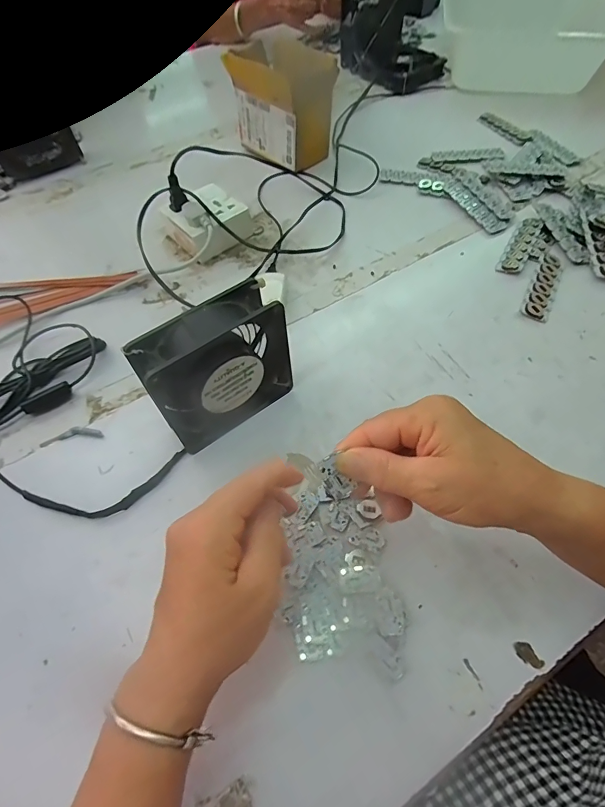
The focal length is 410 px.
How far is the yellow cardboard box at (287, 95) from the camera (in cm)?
61.0
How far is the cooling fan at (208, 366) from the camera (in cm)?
35.5
